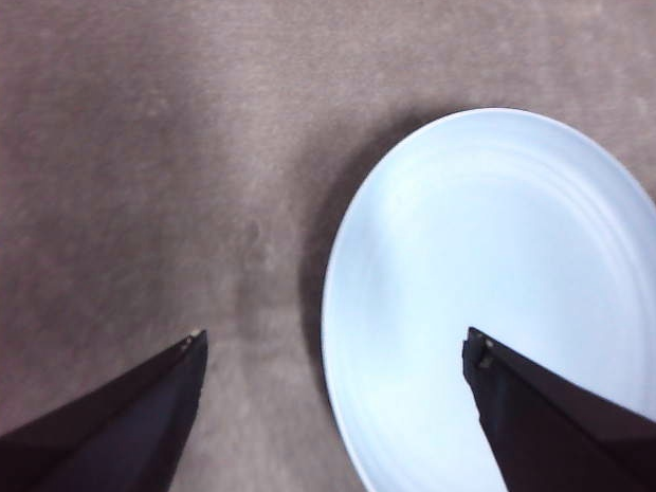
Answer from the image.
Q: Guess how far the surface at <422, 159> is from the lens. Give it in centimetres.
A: Roughly 21.7 centimetres from the viewpoint.
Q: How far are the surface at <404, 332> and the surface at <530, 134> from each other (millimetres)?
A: Around 119 millimetres, point to point.
